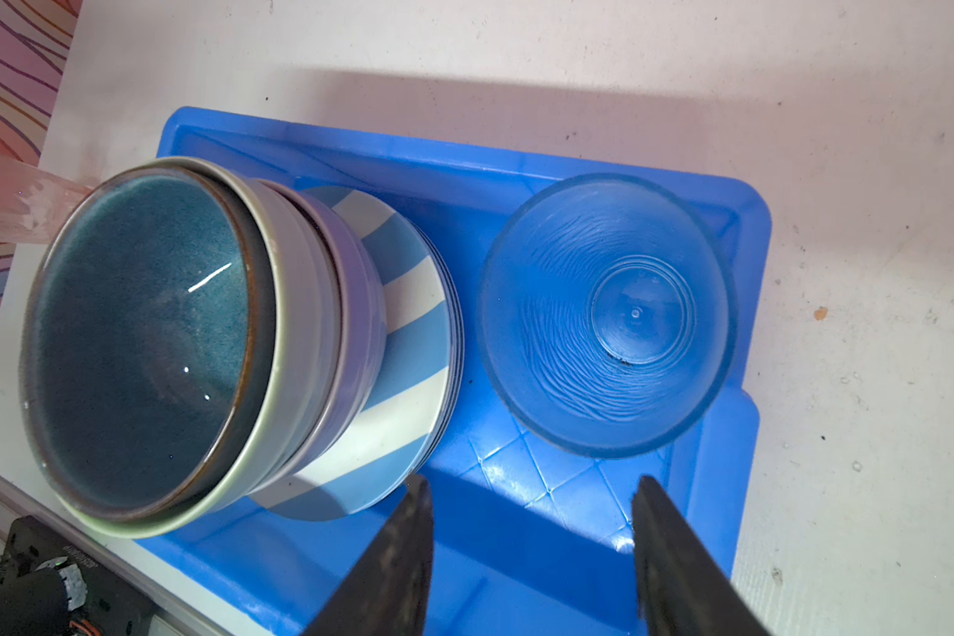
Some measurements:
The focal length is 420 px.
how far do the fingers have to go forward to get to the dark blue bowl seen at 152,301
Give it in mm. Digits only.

140

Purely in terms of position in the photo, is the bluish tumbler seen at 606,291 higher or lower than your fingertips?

higher

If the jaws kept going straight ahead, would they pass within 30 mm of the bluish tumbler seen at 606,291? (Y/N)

N

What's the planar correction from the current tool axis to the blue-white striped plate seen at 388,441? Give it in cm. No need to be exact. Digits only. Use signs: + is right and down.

(-9, 12)

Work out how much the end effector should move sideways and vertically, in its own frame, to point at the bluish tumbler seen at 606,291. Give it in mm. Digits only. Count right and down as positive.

(48, 50)

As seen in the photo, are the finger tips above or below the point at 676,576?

above

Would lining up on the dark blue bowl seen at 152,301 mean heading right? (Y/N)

N

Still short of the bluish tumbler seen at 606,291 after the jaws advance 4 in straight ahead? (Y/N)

Y

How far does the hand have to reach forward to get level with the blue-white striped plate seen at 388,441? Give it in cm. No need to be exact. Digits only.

13

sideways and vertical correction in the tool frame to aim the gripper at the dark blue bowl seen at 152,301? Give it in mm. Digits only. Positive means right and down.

(-208, 37)

